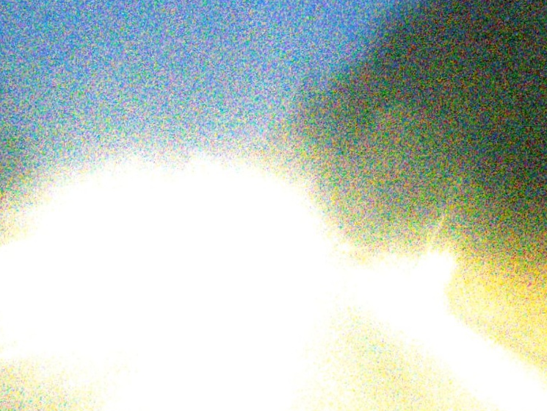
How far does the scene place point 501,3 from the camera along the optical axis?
34979mm

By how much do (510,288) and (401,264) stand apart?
4124 mm

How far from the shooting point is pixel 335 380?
12377 mm

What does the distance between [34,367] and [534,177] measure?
948 inches

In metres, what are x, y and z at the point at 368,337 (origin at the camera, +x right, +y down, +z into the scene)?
(1.41, 1.84, 17.39)

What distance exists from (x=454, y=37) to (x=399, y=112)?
1413cm

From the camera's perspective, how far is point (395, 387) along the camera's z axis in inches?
476

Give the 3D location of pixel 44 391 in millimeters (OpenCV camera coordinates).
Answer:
(-2240, 1732, 11728)

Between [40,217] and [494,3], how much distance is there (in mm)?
16369

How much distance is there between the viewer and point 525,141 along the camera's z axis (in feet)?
118

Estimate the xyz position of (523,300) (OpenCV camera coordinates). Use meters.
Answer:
(4.34, 1.56, 20.31)

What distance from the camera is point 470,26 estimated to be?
127 feet

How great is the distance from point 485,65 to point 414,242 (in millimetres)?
13040

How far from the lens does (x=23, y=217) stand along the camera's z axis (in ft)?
80.9

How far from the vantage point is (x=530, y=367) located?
492 inches

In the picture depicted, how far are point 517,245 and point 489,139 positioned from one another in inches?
571

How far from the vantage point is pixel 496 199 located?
42631mm

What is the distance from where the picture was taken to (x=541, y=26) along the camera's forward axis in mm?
28502
